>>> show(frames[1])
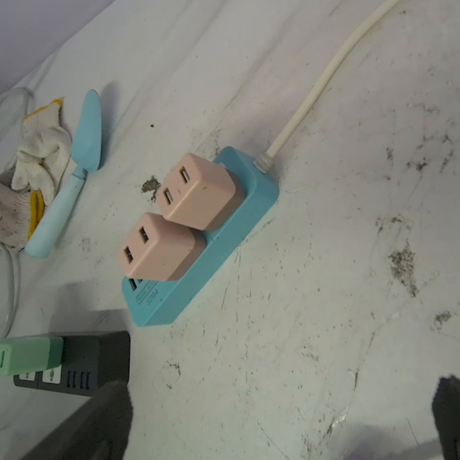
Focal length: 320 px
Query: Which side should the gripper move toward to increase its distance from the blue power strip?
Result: right
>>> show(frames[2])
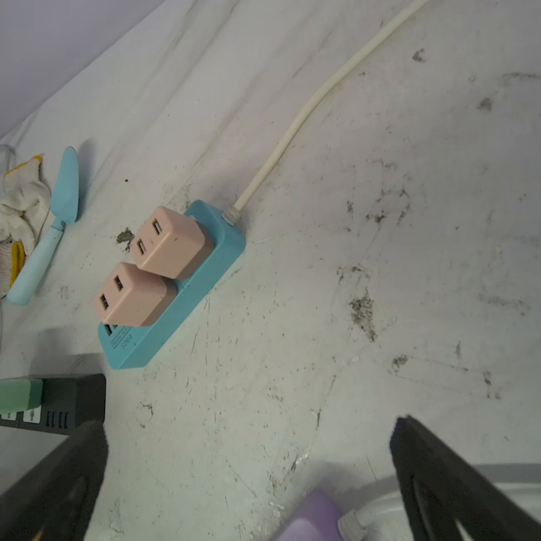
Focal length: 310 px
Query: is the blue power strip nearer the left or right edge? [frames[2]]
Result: left
